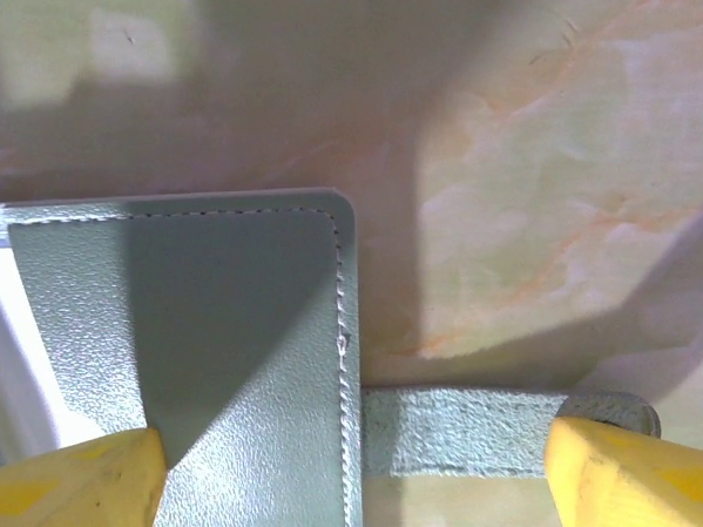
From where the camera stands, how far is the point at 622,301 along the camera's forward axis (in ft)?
0.300

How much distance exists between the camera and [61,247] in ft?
0.260

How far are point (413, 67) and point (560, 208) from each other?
0.122 ft

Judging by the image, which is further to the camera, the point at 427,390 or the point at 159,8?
the point at 427,390

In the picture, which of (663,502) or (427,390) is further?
(427,390)

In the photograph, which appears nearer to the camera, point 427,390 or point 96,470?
point 96,470

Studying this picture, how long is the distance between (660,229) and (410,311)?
50 mm

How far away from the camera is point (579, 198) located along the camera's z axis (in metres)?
0.085

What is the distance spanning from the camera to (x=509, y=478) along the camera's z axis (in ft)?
0.340

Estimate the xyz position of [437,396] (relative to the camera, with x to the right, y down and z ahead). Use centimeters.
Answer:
(1.8, 2.8, 9.5)

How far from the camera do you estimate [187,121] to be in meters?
0.077

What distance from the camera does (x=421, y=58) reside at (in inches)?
3.00

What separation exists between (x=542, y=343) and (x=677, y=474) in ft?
0.101

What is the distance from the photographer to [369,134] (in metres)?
0.079

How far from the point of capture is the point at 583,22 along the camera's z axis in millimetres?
76

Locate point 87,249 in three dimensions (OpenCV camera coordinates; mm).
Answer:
(-46, -2, 79)

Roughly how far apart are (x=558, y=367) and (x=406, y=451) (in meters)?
0.037

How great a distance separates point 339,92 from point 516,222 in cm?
4.0

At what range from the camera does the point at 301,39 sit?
0.244ft

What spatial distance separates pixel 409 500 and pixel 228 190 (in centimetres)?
7.9

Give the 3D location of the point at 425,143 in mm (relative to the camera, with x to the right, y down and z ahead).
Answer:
(13, -21, 80)
